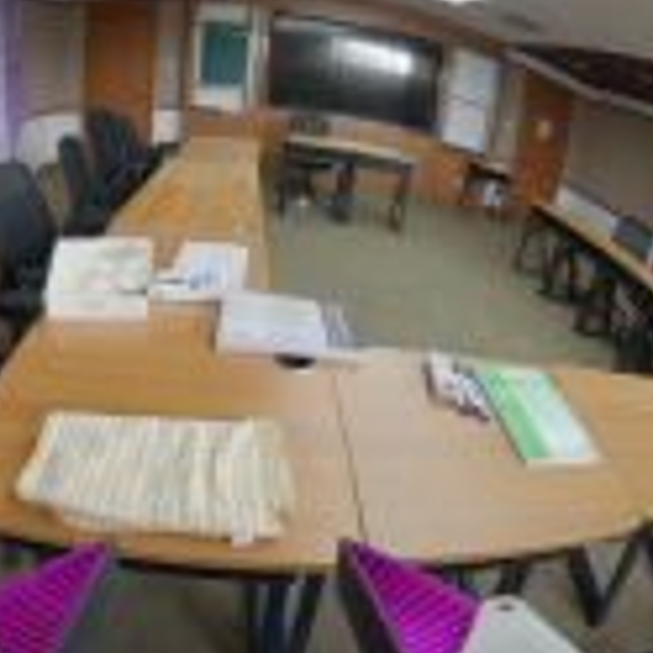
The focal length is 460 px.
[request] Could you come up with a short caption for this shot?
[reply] A gripper's view over wooden desks in a meeting room with a big dark screen.
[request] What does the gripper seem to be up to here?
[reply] It may be about to handle the folded cloth on the desk, though it isn't holding anything yet.
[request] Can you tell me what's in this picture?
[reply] Two purple gripper fingers point toward wooden desks holding a folded cream patterned cloth, a green and white book, markers, papers and a white box, with black chairs and a large screen beyond.
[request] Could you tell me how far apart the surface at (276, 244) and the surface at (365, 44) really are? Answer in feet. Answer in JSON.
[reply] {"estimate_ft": 11.3}
